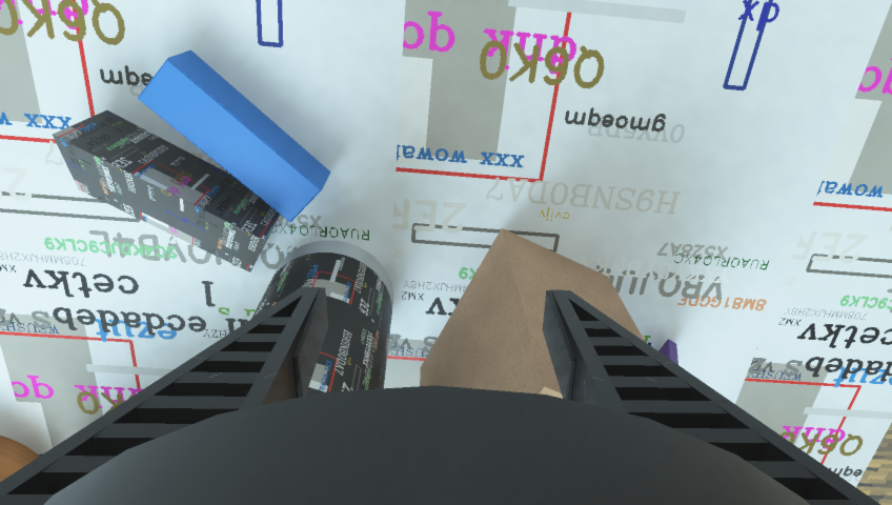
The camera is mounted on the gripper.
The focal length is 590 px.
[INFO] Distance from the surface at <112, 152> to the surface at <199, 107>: 4.2 cm
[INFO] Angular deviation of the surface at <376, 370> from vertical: 0 degrees
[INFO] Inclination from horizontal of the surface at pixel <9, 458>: 71 degrees
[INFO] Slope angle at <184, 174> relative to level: 90 degrees
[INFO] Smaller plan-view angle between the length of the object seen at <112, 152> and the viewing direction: 56 degrees
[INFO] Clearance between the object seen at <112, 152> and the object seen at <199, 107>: 0.6 cm
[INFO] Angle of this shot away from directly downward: 26 degrees
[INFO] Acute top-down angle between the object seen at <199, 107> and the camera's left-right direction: 45 degrees
